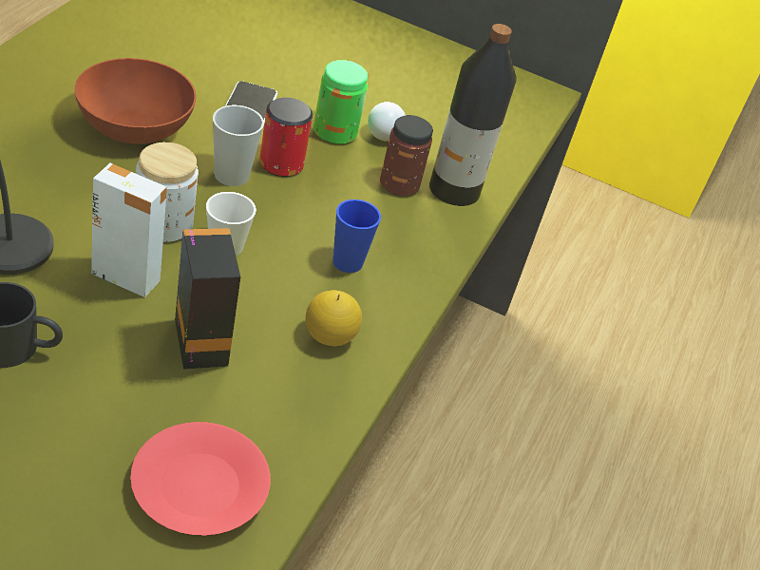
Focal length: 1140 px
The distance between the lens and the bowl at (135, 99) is 191cm.
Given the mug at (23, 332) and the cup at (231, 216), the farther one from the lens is the cup.
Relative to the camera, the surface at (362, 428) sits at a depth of 150cm.
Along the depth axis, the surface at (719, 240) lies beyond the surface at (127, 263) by 142cm.
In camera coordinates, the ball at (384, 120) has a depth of 193cm.
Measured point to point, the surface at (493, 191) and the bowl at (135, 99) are 62cm apart.
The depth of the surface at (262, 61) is 208cm.
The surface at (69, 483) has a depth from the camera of 136cm.
